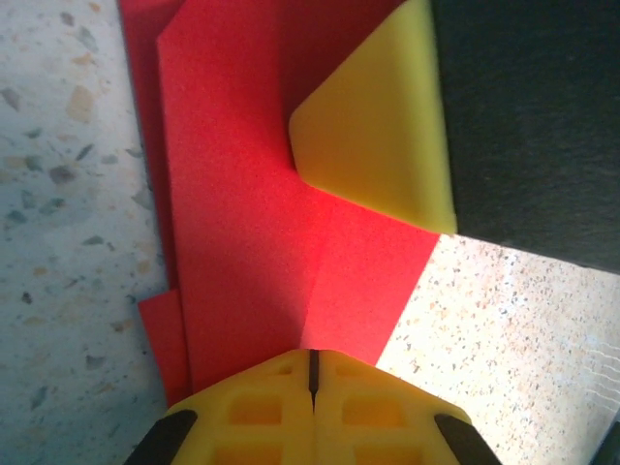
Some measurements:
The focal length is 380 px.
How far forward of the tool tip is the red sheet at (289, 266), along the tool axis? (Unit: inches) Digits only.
0.3
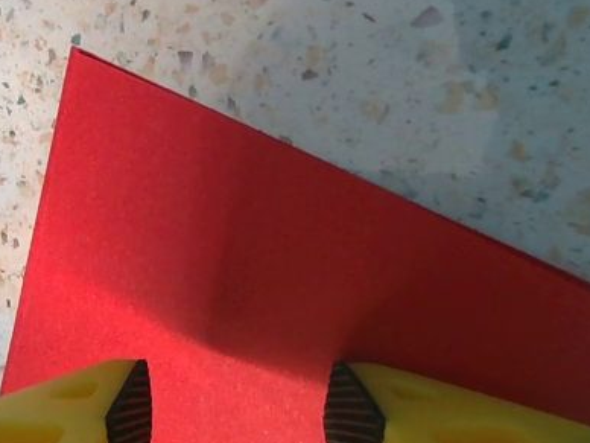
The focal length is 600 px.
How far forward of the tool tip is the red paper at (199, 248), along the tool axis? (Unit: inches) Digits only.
0.6
